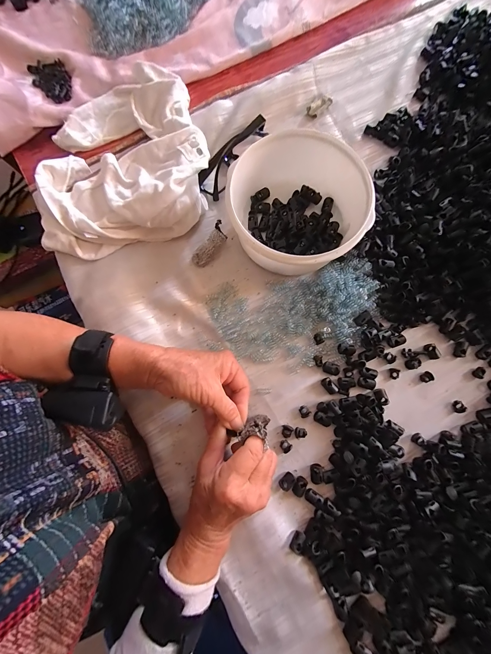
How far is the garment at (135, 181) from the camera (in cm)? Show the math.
Edge pixels: (135, 63), (135, 242)
True size ≈ 23.8 cm
Size in the image = 242 - 63 = 179 px
Focal length ≈ 260 px
Distance = focal length · true size / size in the image = 260 · 23.8 / 179 = 34.6 cm
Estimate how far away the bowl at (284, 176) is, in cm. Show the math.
Edge pixels: (225, 202), (375, 202)
True size ≈ 18.3 cm
Size in the image = 375 - 225 = 150 px
Distance = focal length · true size / size in the image = 260 · 18.3 / 150 = 31.7 cm
